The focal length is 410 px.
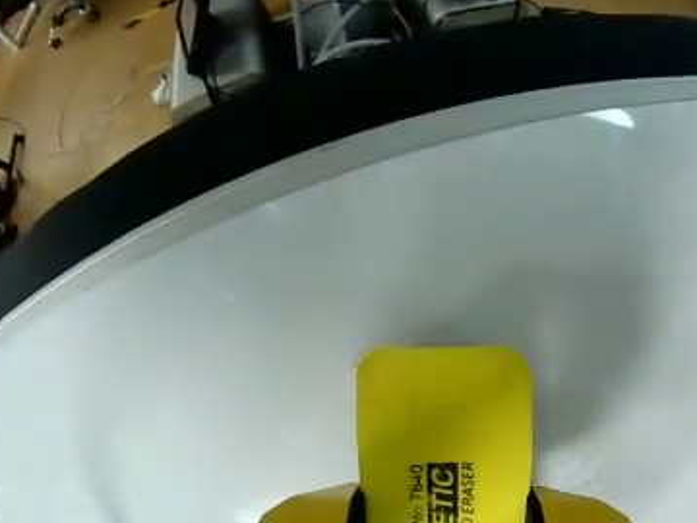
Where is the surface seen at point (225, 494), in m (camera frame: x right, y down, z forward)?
(-0.056, 0.091, 0.143)

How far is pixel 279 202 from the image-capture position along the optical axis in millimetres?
168

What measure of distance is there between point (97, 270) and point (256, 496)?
0.133 m

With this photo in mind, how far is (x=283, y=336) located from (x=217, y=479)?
67 millimetres

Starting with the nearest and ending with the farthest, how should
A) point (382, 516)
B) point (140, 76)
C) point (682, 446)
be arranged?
point (382, 516), point (682, 446), point (140, 76)

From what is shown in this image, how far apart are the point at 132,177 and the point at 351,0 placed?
0.805m

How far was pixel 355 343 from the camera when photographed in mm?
147

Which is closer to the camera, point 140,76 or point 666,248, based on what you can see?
point 666,248

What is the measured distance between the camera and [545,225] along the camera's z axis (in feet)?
0.476

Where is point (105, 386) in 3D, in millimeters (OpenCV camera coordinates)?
(-121, 53, 165)

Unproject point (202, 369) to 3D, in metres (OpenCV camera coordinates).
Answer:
(-0.062, 0.041, 0.157)

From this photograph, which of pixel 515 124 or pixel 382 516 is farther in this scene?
pixel 515 124

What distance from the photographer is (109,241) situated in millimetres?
186

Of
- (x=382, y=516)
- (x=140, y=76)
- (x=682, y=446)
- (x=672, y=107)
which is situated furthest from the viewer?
(x=140, y=76)

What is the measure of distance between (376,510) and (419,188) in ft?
0.382

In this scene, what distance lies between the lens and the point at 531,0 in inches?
42.68

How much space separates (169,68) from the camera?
1.249 meters

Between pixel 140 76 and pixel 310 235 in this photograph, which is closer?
pixel 310 235

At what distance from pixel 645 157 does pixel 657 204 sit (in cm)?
2.3

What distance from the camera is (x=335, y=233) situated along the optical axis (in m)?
0.160

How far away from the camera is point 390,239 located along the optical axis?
15.5cm

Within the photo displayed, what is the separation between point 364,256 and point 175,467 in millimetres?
121

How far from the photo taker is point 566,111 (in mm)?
156
